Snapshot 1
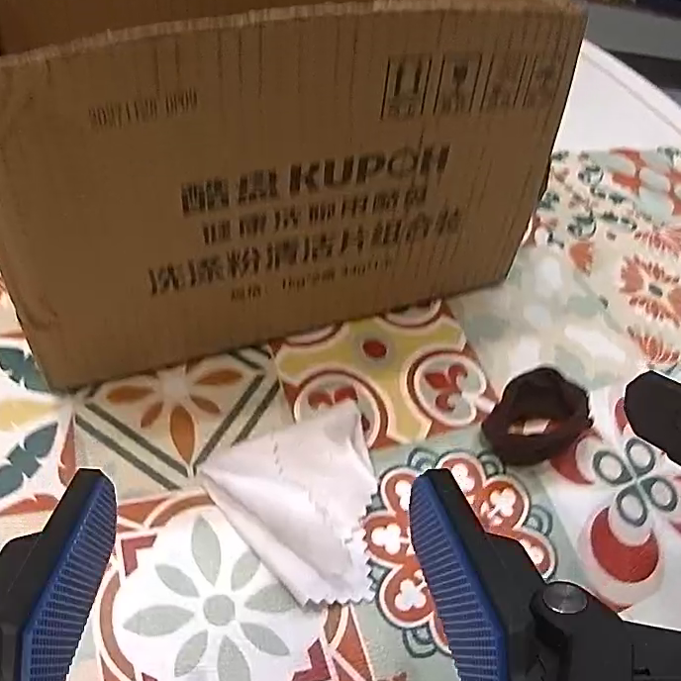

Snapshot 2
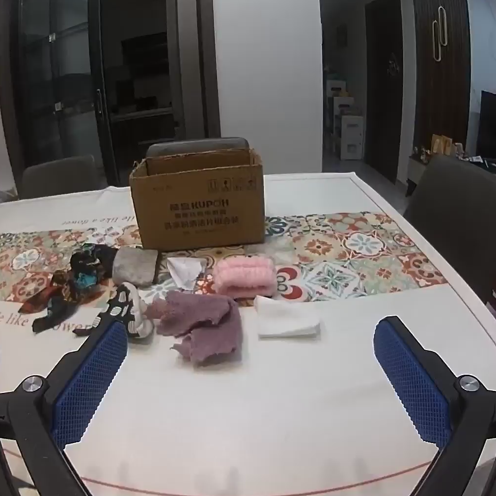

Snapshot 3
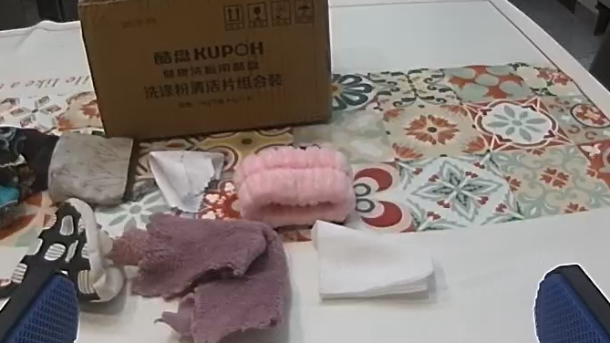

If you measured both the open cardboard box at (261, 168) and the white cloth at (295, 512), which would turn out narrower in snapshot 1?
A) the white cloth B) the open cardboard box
A)
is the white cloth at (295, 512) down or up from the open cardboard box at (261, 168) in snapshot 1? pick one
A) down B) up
A)
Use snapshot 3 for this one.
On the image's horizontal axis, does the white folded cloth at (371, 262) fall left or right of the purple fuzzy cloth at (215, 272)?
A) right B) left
A)
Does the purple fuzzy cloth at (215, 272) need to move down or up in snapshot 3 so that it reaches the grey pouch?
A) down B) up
B)
